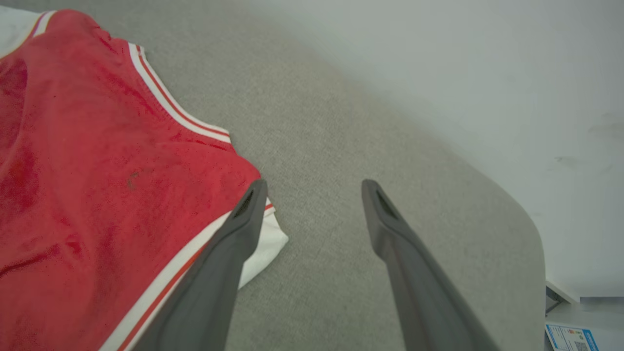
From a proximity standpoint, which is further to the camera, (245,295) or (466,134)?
(466,134)

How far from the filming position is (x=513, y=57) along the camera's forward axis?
366 mm

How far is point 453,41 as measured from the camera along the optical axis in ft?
1.287

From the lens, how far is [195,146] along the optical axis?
0.699 feet

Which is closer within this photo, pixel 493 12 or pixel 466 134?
pixel 493 12

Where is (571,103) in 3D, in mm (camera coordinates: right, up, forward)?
(428, 115, 367)

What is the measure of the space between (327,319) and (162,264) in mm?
142

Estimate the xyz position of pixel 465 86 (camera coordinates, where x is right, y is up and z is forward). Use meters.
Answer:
(0.286, 0.161, 0.432)

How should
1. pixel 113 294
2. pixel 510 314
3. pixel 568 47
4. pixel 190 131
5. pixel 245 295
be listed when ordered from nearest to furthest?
pixel 113 294 → pixel 245 295 → pixel 190 131 → pixel 510 314 → pixel 568 47

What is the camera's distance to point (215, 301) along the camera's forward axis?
6.3 centimetres

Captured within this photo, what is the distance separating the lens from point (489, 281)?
283mm

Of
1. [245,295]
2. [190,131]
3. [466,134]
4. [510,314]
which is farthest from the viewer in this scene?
[466,134]

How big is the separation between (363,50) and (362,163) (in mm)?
304

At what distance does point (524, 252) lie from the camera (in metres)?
0.329

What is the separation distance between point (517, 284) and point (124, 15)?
1.972ft

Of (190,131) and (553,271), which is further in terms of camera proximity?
(553,271)

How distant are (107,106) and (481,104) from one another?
0.555 meters

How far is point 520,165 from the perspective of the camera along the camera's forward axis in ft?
1.579

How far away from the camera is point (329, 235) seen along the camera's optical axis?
0.775 feet

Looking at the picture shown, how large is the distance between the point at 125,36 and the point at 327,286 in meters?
0.348

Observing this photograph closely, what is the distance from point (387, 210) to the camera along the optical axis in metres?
0.089

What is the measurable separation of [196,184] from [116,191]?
51mm

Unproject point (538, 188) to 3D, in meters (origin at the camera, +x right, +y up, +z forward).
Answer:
(0.497, -0.035, 0.498)
